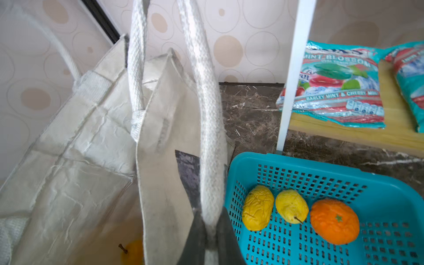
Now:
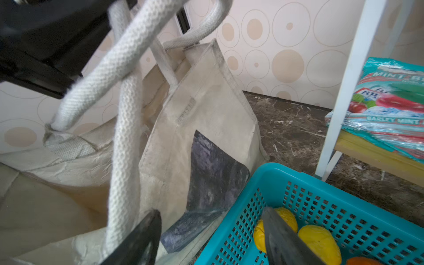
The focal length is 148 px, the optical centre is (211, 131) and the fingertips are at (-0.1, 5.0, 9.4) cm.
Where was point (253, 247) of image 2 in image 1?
[245, 229]
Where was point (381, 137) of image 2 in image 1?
[318, 112]
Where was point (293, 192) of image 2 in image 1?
[264, 171]
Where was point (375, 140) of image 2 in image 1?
[315, 115]
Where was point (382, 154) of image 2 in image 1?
[320, 124]
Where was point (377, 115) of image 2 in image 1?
[312, 95]
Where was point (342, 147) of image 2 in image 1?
[294, 126]
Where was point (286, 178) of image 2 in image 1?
[256, 162]
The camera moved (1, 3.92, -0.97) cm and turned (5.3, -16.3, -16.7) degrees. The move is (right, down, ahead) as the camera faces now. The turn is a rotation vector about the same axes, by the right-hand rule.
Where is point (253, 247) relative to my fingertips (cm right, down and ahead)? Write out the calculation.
Match in image 1: (245, 229)
Lens distortion: small
With the camera's turn undone = (245, 229) rotated by (-5.3, 16.3, 16.7) degrees = (259, 273)
Disparity in y = 273 - 247 = 26 px
Pixels from centre = 273 - 131 = 142 px
Depth = (focal length * move down - pixels from centre * move ahead) / disparity = (148 * 3.92 - 142 * (-0.97)) / 26 = (580.16 - (-137.74)) / 26 = 717.9 / 26 = 27.6 cm
Right of the camera ~ 7.8 cm
Down from the camera ~ 20.3 cm
Offset = (right, down, depth) - fingertips = (7.8, 20.3, 27.6) - (-0.1, 5.0, 9.4) = (7.9, 15.3, 18.2) cm
Would closing now pinch that exact spot? no
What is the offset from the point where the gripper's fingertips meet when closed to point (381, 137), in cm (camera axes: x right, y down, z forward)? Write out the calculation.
Match in image 1: (318, 112)
Lens distortion: small
With the camera's turn undone = (318, 112) rotated by (-5.3, 16.3, 16.7) degrees = (401, 171)
Disparity in y = 171 - 137 = 34 px
Pixels from centre = 171 - 131 = 40 px
Depth = (focal length * move down - pixels from centre * move ahead) / disparity = (148 * 3.92 - 40 * (-0.97)) / 34 = (580.16 - (-38.8)) / 34 = 618.96 / 34 = 18.2 cm
Right of the camera = (x - centre x) * depth / focal length = (381 - 211) * 18.2 / 148 = 20.9 cm
Down from the camera = (y - centre y) * depth / focal length = (137 - 131) * 18.2 / 148 = 0.7 cm
Offset = (right, down, depth) - fingertips = (20.9, 0.7, 18.2) - (-0.1, 5.0, 9.4) = (21.0, -4.3, 8.8) cm
Would closing now pinch that exact spot? no
